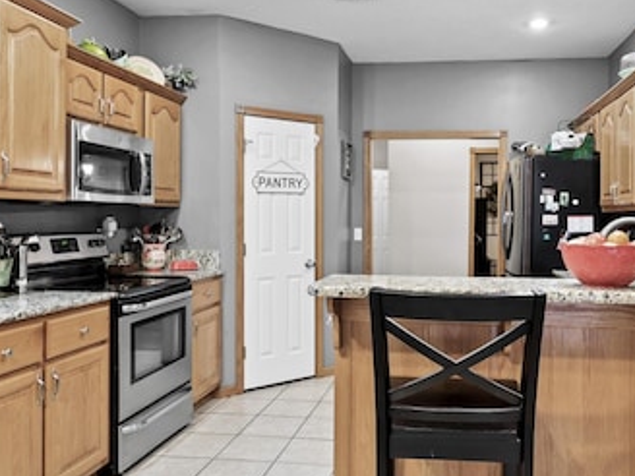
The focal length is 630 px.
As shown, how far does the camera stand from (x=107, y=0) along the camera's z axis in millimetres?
4246

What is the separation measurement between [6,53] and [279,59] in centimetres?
232

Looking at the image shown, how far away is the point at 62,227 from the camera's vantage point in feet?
12.6

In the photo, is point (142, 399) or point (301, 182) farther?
point (301, 182)

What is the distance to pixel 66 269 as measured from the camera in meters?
3.70

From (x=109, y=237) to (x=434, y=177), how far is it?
4.24 meters

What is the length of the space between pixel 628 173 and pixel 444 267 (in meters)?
3.82

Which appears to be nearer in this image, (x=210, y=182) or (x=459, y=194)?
(x=210, y=182)

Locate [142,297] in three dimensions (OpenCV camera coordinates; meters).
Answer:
(-0.87, 0.29, 3.31)

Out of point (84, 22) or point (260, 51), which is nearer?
point (84, 22)

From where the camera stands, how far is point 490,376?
2.06 meters

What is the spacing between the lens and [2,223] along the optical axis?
335cm

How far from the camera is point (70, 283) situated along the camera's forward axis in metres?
3.68

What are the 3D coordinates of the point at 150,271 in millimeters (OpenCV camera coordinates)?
(-1072, 216, 4282)

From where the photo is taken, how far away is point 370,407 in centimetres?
213

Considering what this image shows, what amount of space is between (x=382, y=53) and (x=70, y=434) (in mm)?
3809

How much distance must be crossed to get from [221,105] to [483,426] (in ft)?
11.2

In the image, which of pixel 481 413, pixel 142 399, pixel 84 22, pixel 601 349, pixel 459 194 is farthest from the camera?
pixel 459 194

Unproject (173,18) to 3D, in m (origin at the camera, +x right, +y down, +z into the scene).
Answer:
(-1.01, -1.57, 4.61)

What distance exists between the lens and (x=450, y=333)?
2.05 m

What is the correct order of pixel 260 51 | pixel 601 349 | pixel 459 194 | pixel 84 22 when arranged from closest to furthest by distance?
pixel 601 349, pixel 84 22, pixel 260 51, pixel 459 194

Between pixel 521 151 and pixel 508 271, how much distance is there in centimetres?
93

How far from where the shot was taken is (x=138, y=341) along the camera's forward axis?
131 inches
